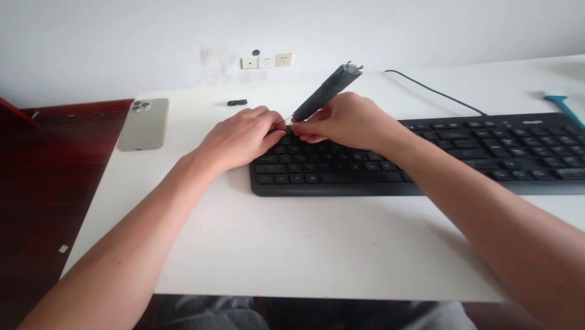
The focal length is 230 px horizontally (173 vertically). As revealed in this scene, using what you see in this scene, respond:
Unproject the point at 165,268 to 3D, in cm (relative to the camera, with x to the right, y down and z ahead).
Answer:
(-13.4, 15.0, 24.1)

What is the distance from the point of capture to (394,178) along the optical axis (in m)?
0.346

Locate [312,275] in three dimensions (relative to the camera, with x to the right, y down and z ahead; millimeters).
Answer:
(16, 150, 280)

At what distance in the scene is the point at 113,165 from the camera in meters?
0.310

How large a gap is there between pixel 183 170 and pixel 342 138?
18.8cm

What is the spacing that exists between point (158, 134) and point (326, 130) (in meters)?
0.271

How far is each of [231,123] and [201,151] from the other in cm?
6.6

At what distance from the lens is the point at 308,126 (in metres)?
0.312

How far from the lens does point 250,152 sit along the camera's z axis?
0.962ft

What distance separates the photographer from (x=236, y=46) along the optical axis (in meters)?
1.091

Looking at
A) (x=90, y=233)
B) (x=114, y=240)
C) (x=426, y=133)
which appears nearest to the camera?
(x=114, y=240)

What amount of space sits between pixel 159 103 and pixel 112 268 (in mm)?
364

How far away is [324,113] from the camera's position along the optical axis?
0.351m

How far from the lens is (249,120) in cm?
29.4

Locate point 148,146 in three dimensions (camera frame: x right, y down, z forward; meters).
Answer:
(-0.233, -0.036, 0.338)

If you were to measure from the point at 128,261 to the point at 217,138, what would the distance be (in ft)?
0.629

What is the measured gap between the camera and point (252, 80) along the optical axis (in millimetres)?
1243

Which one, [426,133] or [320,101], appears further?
[426,133]

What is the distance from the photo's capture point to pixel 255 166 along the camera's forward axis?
0.325 meters

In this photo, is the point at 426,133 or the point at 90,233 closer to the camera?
the point at 90,233

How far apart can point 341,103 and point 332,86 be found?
1.32 inches

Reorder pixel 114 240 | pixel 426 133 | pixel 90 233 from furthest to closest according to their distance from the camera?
pixel 426 133, pixel 90 233, pixel 114 240

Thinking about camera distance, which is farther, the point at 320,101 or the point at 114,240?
the point at 320,101
